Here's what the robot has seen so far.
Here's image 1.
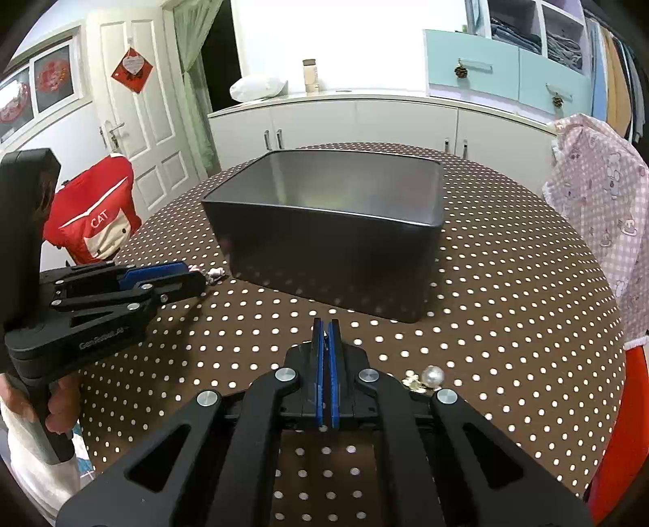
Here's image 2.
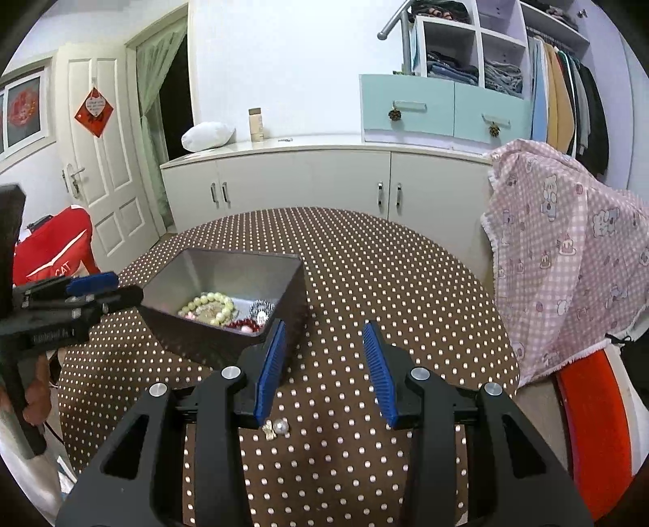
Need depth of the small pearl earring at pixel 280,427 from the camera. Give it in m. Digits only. 0.146
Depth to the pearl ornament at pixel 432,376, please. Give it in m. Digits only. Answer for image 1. 0.104
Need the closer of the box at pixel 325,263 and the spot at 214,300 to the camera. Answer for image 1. box at pixel 325,263
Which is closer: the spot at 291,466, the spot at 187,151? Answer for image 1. spot at 291,466
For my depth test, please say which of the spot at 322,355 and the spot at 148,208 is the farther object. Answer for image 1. spot at 148,208
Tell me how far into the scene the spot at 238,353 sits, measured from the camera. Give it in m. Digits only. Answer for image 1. 0.134
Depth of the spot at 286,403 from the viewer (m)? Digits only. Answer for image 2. 0.169
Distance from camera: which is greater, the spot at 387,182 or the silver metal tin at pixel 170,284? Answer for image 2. spot at 387,182
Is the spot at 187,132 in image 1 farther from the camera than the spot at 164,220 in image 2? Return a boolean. false
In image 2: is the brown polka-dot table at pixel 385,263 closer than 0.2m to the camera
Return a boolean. false
